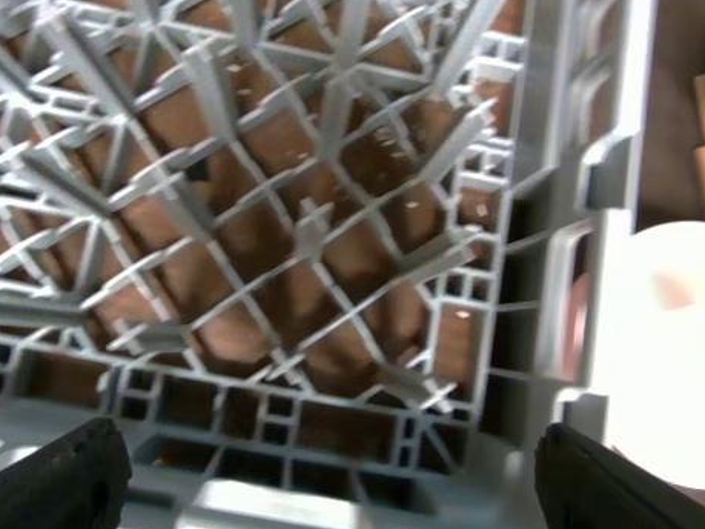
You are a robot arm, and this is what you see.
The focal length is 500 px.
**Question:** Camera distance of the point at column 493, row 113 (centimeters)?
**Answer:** Looks like 28.6cm.

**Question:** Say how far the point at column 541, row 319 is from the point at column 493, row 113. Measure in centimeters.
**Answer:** Around 13.0cm, point to point.

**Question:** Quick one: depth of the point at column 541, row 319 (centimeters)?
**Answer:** About 21.4cm.

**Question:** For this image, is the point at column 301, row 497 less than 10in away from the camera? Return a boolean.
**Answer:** true

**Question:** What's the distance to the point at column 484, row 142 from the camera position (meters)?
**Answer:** Roughly 0.271m from the viewpoint.

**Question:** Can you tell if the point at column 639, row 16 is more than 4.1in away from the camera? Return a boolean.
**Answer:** true

